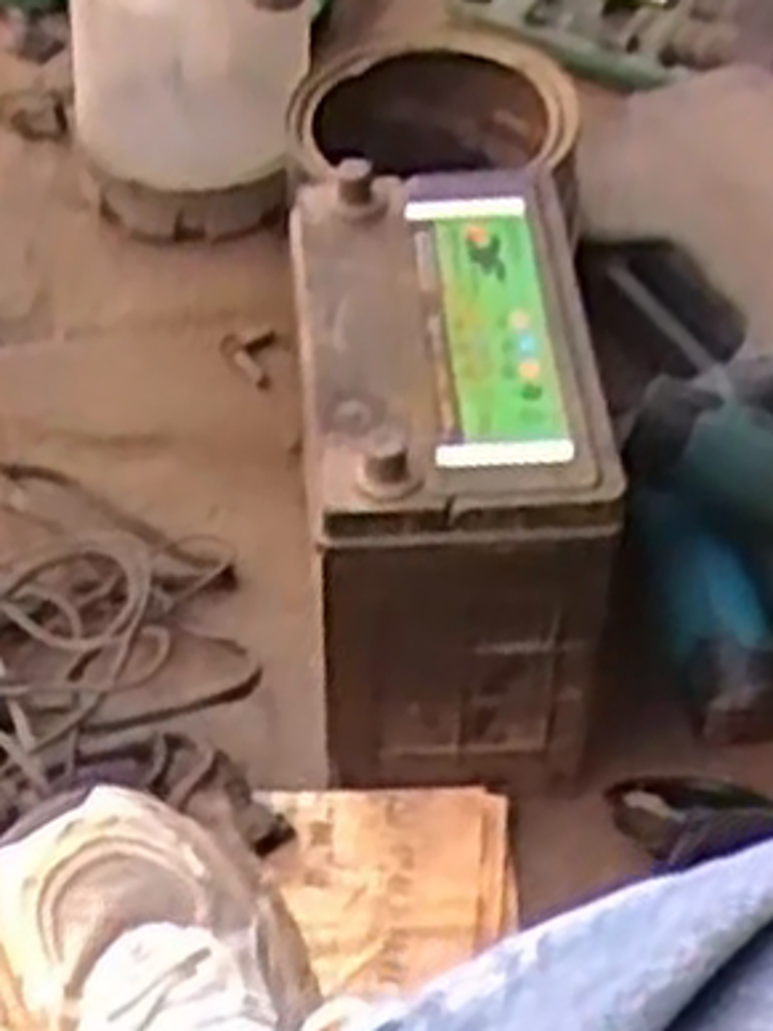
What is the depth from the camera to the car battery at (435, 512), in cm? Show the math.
Opposite edges: (443, 173), (486, 784)
Actual size across the line of sight ≈ 27.7 cm
Apparent size = √((486 - 443)² + (784 - 173)²) = 613 px
Focal length ≈ 1900 px
Depth = focal length × actual size / apparent size = 1900 × 27.7 / 613 = 85.9 cm
